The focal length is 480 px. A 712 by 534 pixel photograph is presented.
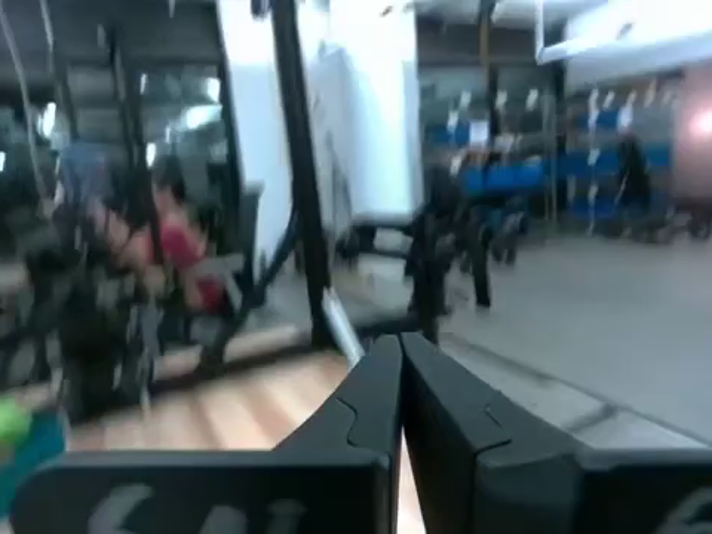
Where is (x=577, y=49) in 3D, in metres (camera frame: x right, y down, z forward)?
(2.239, -2.194, 4.854)

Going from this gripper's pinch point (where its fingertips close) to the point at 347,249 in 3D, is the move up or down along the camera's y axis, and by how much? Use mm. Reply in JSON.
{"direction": "up", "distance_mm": 58}

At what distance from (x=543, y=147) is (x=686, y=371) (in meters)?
3.414

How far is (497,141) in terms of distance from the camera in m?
4.952

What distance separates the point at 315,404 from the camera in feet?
2.184

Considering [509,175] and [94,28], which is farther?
[509,175]

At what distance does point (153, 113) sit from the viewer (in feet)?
12.243

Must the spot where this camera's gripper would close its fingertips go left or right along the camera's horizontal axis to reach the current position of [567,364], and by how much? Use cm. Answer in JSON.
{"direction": "right", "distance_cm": 105.7}

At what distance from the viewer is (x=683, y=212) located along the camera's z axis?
4517 mm

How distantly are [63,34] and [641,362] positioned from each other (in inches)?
164.46

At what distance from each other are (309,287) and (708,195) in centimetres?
488.3

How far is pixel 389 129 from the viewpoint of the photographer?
13.991 ft

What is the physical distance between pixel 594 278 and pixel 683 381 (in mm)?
1817

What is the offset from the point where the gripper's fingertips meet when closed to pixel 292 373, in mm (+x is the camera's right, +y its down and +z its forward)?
(-112, 153, 672)

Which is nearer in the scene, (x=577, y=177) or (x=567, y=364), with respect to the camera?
(x=567, y=364)

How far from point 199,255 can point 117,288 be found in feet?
6.250

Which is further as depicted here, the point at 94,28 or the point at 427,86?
the point at 427,86

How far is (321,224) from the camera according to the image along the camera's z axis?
2.702 ft

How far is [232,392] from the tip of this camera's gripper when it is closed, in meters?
0.671

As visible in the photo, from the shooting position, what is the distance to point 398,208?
14.354 ft

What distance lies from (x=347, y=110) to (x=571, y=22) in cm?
258.6

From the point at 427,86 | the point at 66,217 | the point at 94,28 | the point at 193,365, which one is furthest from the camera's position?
the point at 427,86

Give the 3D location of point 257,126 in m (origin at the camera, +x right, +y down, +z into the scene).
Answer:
(-0.797, -1.131, 3.878)

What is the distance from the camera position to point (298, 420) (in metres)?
0.623

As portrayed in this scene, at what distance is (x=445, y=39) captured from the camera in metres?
4.738

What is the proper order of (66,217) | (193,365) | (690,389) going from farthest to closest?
(690,389), (193,365), (66,217)

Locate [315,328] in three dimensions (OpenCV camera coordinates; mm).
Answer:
(-72, 109, 846)
